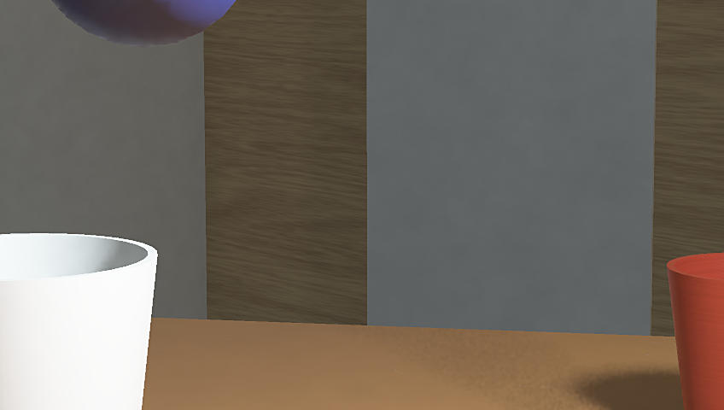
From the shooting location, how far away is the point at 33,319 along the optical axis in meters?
0.675

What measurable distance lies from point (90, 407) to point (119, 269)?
44 millimetres

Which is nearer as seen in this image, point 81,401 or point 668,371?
point 81,401

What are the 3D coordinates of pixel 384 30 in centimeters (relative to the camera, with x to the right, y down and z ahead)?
(3.2, -24.5, 311.8)

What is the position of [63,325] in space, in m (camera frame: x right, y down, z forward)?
(-0.091, 0.037, 0.679)

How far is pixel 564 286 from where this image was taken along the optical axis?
3125mm

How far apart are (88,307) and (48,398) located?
0.100ft

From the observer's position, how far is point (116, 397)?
69.9cm

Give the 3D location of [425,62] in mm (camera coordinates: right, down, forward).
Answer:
(89, -199, 3114)

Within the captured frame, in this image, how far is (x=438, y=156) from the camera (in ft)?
10.272

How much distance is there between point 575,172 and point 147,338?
2.412m

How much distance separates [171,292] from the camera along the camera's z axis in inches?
187.65

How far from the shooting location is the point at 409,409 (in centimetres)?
98.3

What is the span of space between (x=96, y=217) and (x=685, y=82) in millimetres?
1356

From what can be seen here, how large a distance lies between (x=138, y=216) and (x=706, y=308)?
3.849m

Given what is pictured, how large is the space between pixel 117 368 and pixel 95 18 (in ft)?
0.622

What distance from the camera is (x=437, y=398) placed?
1003mm

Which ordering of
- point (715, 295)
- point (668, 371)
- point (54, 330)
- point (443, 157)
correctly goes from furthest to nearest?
1. point (443, 157)
2. point (668, 371)
3. point (715, 295)
4. point (54, 330)

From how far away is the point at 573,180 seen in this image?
3.100 metres

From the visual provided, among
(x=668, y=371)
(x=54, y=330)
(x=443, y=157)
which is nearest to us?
(x=54, y=330)

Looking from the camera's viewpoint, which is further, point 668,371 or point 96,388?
point 668,371

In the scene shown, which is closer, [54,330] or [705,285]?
[54,330]

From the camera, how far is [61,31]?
4.485 metres
